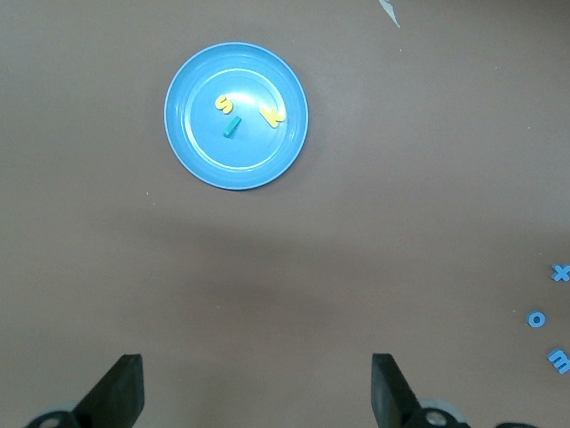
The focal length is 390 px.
Q: What's the camera's distance to the blue plate at pixel <211, 155>, in meters? Number only.
A: 0.555
Q: What's the camera depth reading for the spot at pixel <297, 198>, in meters? Number only.
A: 0.570
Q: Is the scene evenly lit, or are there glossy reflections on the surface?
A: There are soft, glossy reflections
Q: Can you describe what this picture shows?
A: A blue plate holding a few small plastic letters sits on a brownish-grey surface, with more blue letters at the right and two dark gripper fingers at the bottom edge.
Q: Which is the more faraway one, the spot at pixel <435, 414> or the spot at pixel <173, 289>?
A: spot at pixel <173, 289>
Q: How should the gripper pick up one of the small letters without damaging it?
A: Pinch it gently by its sides
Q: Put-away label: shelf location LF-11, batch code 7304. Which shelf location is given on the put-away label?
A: LF-11
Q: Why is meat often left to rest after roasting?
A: So it keeps more of its juices
Q: Depth estimate for the spot at pixel <436, 194>, please. (in meters) Number only.
A: 0.567
